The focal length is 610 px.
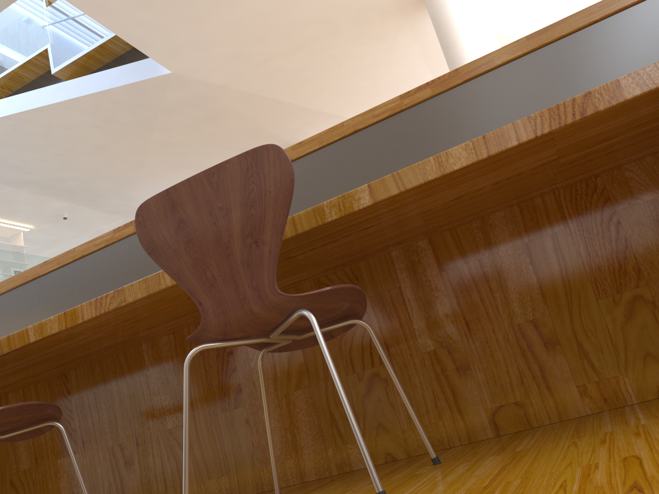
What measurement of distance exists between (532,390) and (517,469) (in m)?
0.63

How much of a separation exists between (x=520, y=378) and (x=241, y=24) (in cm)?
435

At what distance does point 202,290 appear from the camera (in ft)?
4.04

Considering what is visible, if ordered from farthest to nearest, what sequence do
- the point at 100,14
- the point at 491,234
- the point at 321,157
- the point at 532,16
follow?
1. the point at 532,16
2. the point at 100,14
3. the point at 321,157
4. the point at 491,234

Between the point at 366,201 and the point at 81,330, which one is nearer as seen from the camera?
the point at 366,201

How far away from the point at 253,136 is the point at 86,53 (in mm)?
2151

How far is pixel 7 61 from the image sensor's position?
22.0 feet

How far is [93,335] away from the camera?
5.79 ft

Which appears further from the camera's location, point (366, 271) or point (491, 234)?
point (366, 271)

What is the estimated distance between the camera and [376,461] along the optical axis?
168cm

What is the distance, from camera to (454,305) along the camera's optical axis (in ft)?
5.43

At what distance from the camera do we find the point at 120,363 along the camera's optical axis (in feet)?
6.88

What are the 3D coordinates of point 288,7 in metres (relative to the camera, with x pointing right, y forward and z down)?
(-0.34, 4.97, -1.96)

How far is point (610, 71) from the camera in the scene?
5.35 feet

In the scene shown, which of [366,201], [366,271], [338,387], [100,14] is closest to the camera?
[338,387]

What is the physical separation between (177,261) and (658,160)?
1.18m

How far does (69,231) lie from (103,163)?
371 centimetres

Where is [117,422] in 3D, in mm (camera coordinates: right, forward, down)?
(-725, 2063, 602)

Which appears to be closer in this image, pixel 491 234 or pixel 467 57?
pixel 491 234

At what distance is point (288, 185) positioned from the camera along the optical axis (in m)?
1.17

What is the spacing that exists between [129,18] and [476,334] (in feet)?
13.8

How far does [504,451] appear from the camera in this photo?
1223mm

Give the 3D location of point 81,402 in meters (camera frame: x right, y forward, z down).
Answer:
(-0.88, 2.14, 0.55)
